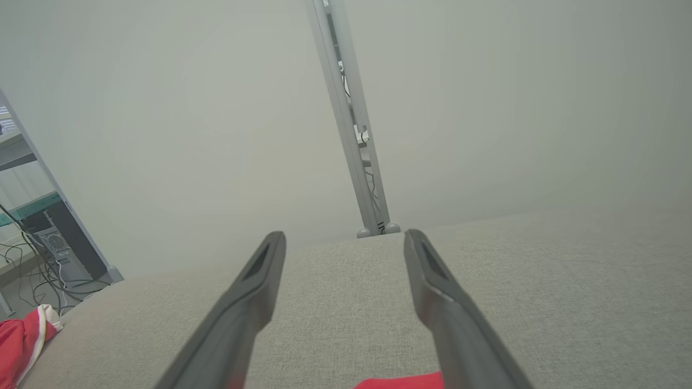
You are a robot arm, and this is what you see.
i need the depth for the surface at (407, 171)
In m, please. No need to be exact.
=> 0.73 meters
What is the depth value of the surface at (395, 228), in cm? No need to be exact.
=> 78 centimeters
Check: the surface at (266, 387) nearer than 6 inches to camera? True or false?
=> False
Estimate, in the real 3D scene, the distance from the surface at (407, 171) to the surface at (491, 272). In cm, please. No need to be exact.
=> 42 centimeters
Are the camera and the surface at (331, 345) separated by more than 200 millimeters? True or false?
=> True
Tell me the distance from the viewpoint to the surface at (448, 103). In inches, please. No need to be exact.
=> 25 inches
